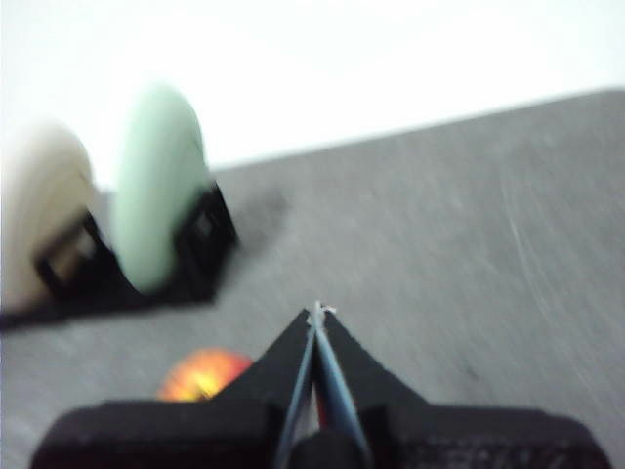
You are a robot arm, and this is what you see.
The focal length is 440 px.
> Would the gripper still be short of the apple at 201,376 after advancing 0.2 m in the direction it points? (yes/no)
No.
> For the next grasp on the apple at 201,376, shift left or shift right?
left
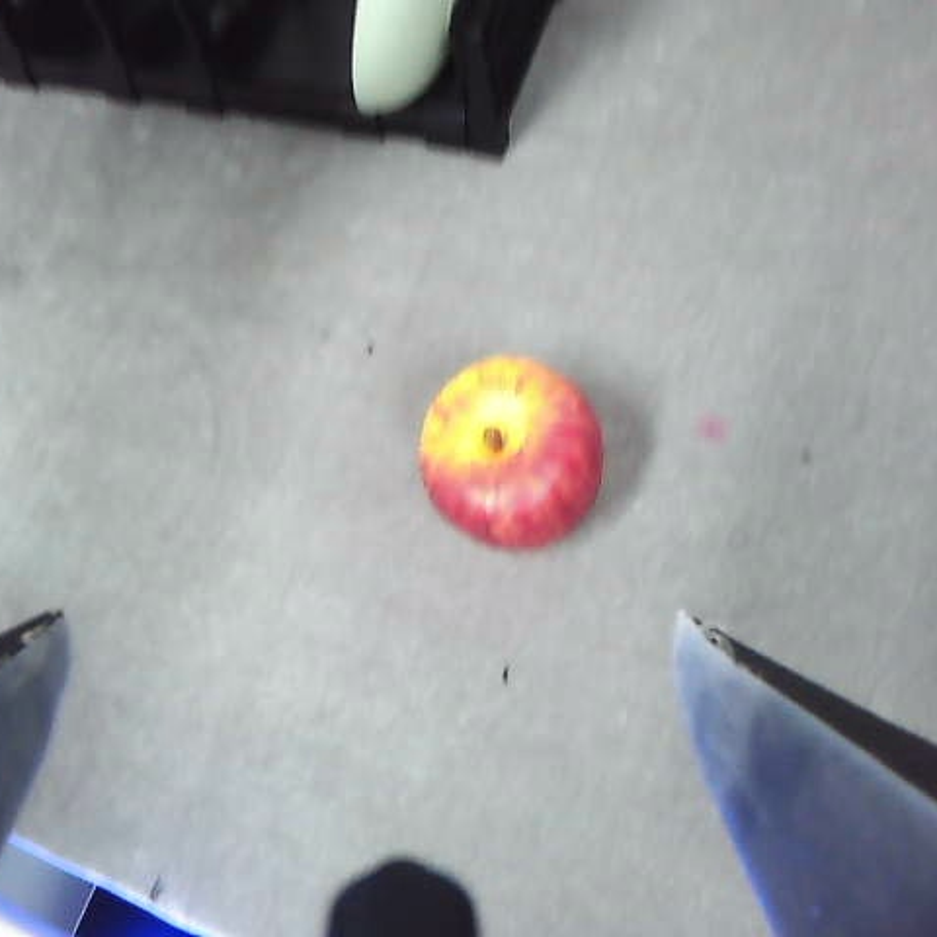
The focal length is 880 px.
> Would the gripper still be short of the streaked red apple after advancing 0.3 m in the direction it points? (yes/no)
No.
> For the next grasp on the streaked red apple, shift left or shift right?
right
